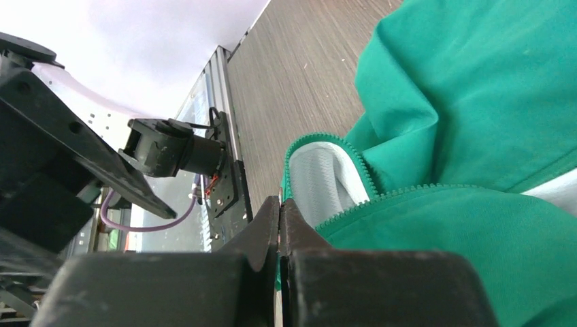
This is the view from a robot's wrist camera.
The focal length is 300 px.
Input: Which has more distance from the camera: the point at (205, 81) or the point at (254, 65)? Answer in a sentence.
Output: The point at (205, 81) lies farther out.
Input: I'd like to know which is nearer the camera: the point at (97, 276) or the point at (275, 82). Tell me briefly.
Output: the point at (97, 276)
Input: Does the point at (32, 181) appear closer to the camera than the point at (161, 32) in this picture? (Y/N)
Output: Y
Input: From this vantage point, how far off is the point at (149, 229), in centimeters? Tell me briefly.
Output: About 58.6 centimeters from the camera.
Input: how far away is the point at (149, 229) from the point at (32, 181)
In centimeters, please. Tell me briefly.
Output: 43.4 centimeters or so.
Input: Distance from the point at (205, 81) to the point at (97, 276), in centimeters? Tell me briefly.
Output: 70.0 centimeters or so.
